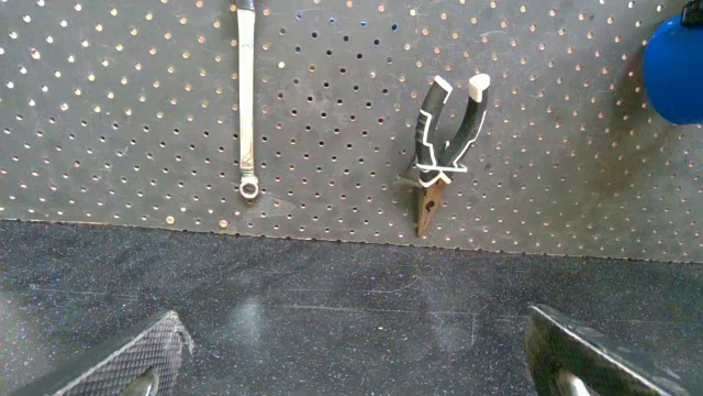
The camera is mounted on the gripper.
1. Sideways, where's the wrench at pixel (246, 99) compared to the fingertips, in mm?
With respect to the gripper tips, the lateral displacement of the wrench at pixel (246, 99) is 99 millimeters left.
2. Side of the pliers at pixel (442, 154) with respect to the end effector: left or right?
The pliers at pixel (442, 154) is positioned to the gripper's right.
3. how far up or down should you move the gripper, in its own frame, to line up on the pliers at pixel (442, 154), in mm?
The gripper's vertical error to the pliers at pixel (442, 154), expressed in its own frame, is 33 millimeters down.
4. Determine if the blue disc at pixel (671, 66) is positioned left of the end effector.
Nope.
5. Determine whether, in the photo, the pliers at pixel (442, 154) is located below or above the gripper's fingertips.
The pliers at pixel (442, 154) appears above the gripper's fingertips in the photo.
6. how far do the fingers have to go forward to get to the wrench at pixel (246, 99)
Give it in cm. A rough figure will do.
To be level with the wrench at pixel (246, 99), the gripper must still advance 23 centimeters.
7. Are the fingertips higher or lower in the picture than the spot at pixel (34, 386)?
The fingertips are higher in the picture.
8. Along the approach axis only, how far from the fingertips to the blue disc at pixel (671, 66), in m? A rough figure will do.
Only counting the approach direction, the blue disc at pixel (671, 66) is forward of the fingertip plane by 0.25 meters.
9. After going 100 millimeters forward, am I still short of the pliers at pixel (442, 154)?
Yep.
